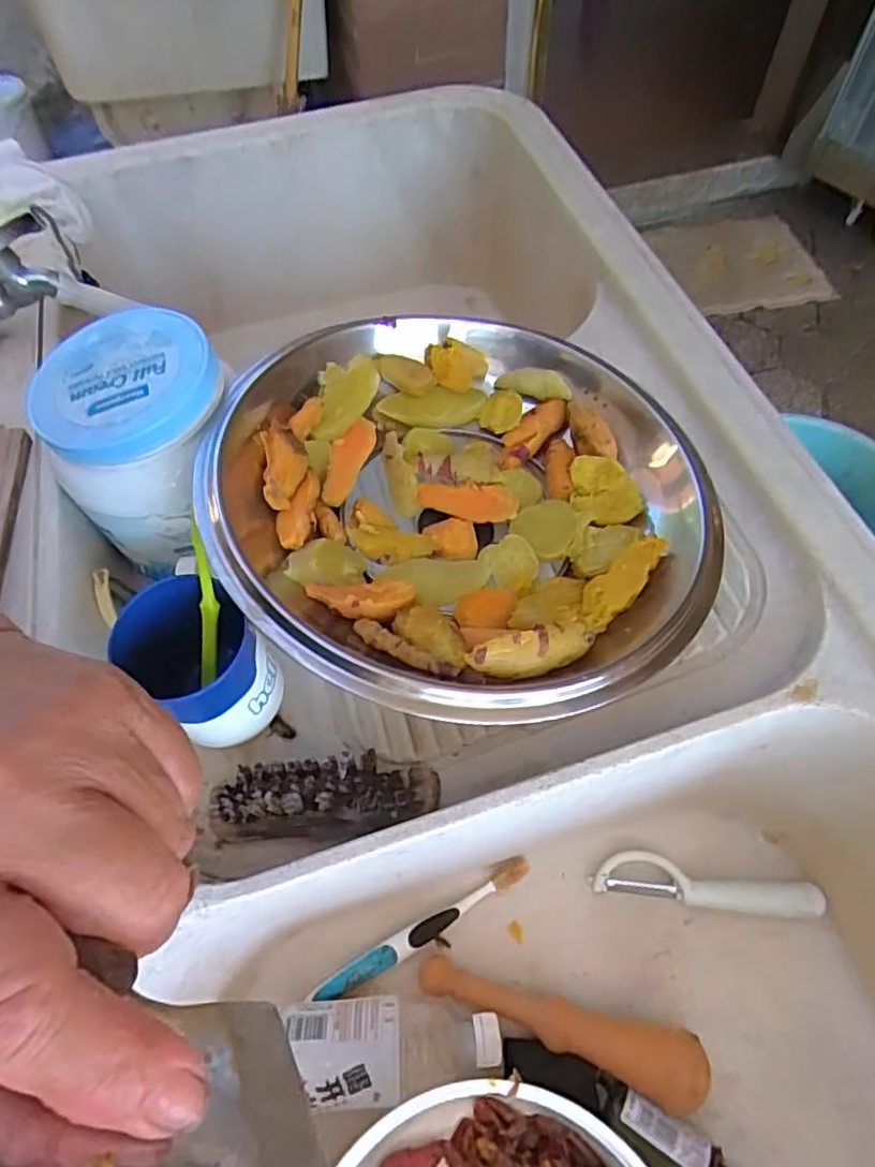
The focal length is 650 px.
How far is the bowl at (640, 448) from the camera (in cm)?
42.6
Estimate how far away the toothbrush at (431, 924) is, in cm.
47.7
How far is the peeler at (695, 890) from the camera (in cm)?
48.0
